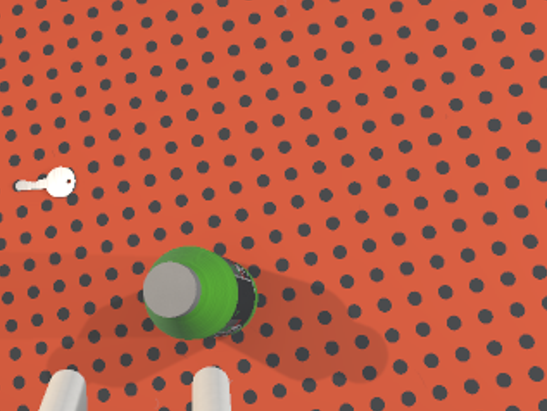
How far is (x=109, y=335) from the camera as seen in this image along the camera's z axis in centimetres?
56.4

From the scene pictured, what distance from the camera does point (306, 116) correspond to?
0.572 meters

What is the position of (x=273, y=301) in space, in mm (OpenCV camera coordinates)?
(0, 70, 554)

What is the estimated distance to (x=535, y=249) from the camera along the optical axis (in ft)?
1.770

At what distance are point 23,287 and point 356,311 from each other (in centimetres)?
25.6

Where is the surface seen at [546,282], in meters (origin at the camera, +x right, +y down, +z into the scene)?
(0.186, 0.052, 0.536)

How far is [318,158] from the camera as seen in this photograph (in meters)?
0.566

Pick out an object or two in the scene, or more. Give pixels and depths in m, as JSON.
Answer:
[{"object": "bottle", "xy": [199, 294], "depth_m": 0.416}, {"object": "key", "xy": [52, 183], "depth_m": 0.584}]

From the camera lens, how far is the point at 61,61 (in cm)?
60.2

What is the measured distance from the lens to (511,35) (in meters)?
0.563

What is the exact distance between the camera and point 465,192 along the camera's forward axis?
550 millimetres

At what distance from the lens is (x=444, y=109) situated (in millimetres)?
561
